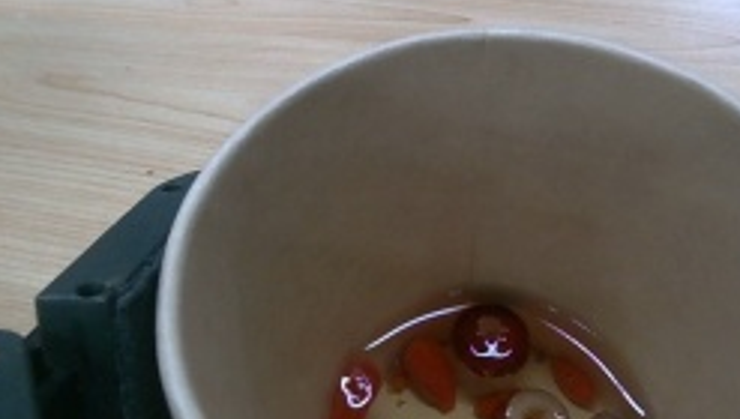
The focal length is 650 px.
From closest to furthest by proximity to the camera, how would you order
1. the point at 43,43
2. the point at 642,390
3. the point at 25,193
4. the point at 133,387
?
the point at 133,387, the point at 642,390, the point at 25,193, the point at 43,43

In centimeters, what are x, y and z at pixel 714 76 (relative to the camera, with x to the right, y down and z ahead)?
(11.6, -4.5, 20.7)

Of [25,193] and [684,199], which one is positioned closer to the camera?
[684,199]

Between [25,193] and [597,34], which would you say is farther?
[597,34]

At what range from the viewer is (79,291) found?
0.070 m

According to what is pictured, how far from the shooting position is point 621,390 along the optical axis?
110mm

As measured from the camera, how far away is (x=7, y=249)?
0.182 metres

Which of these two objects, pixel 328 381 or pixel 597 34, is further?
pixel 597 34

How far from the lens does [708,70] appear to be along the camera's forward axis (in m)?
0.210

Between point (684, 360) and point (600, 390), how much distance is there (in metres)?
0.022

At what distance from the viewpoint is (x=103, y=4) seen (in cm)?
26.3

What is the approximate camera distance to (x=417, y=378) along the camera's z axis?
118mm

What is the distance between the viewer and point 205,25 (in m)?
0.248

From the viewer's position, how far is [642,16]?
0.232 meters

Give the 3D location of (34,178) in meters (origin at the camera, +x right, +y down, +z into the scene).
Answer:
(-0.098, -0.010, 0.200)

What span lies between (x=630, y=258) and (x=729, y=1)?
7.41 inches

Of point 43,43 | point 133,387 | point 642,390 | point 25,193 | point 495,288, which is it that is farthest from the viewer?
point 43,43

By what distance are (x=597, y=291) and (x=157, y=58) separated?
0.182 meters

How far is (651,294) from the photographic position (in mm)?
98

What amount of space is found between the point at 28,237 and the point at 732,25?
0.241 metres

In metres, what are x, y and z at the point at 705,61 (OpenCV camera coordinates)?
(0.116, -0.051, 0.213)

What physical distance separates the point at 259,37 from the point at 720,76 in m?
0.163
